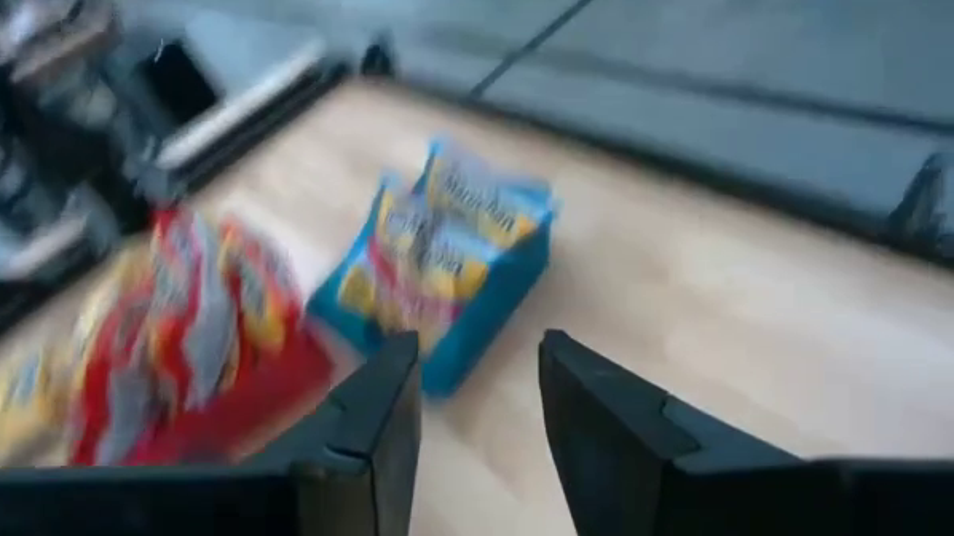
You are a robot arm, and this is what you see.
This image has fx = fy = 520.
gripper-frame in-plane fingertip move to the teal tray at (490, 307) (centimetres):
2.6 right, then 10.7 down
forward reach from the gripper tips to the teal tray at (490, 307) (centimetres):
25.4
